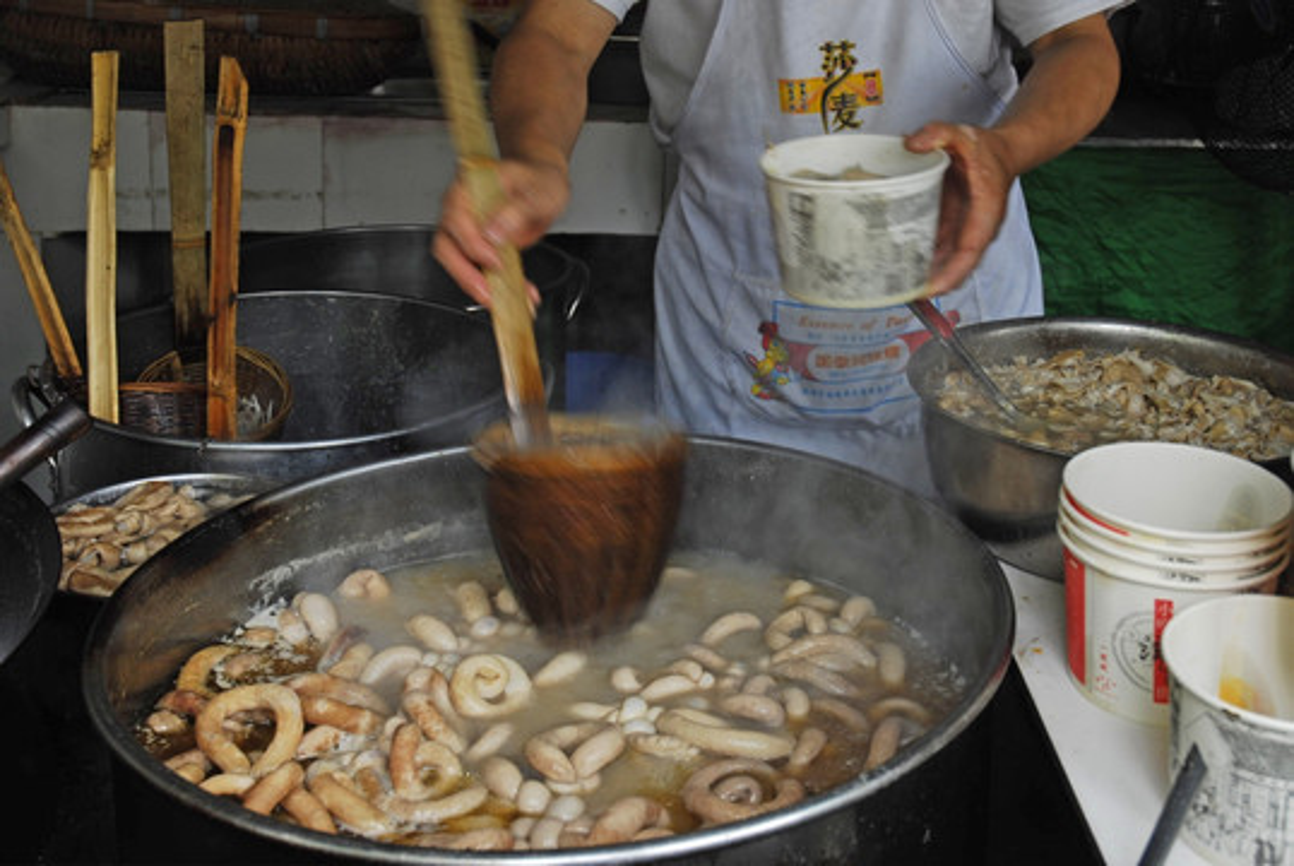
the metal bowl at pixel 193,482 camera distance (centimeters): 177
